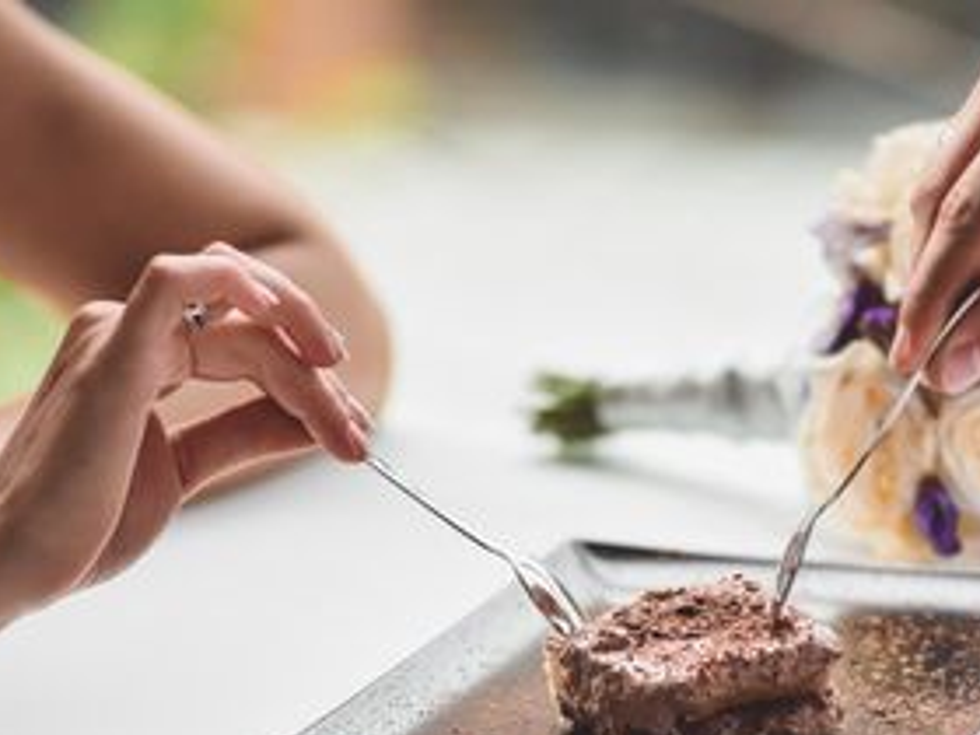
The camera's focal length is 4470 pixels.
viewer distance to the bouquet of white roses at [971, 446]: 1.46 metres
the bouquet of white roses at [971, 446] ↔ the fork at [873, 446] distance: 0.14 metres
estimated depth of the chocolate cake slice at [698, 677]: 1.24 metres
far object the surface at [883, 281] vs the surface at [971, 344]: the surface at [883, 281]
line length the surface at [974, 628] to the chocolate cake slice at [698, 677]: 0.17 metres
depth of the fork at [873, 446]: 1.32 metres
